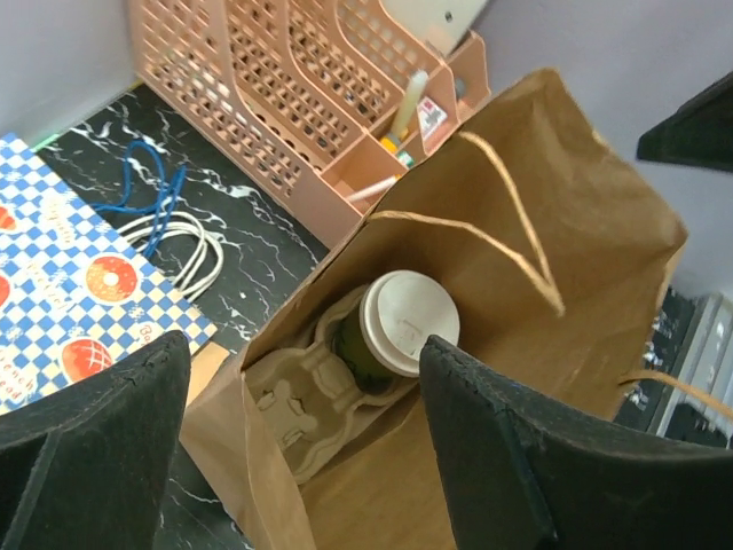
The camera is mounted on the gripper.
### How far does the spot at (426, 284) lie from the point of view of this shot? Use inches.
Looks like 16.9 in.

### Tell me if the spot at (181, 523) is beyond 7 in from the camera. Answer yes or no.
yes

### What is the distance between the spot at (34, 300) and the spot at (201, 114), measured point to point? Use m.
My estimate is 0.264 m.

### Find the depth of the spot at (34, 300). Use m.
It's 0.397 m away.

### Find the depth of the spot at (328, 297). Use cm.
About 45.7 cm.

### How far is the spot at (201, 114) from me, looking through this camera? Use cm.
The camera is 53.3 cm from the spot at (201, 114).

